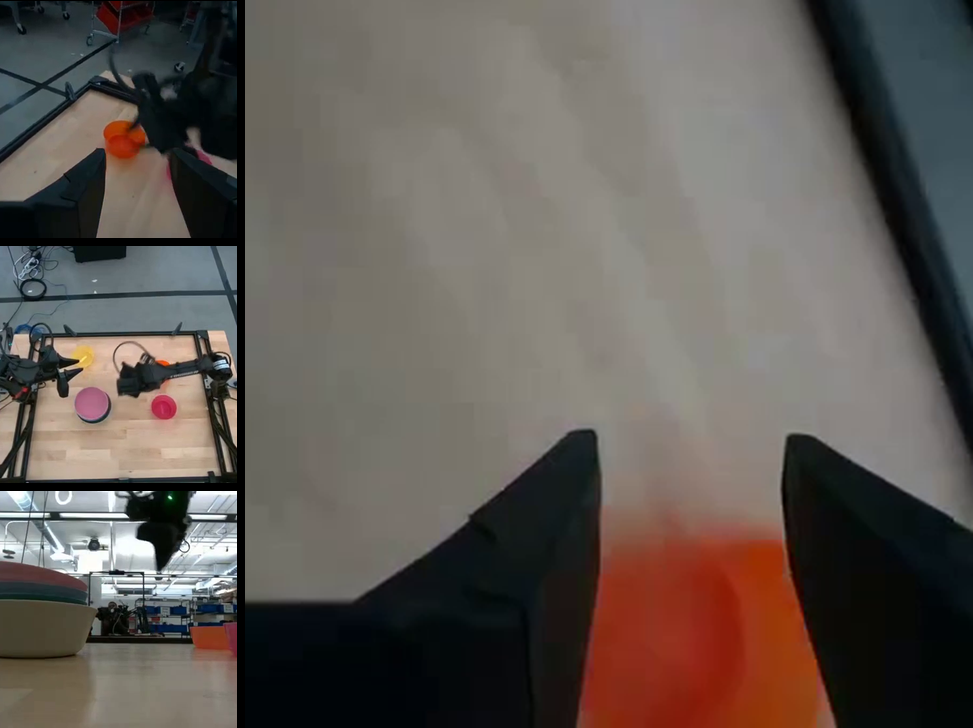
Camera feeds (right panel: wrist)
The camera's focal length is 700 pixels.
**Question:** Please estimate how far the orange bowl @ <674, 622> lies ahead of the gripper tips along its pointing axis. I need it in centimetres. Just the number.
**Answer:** 15

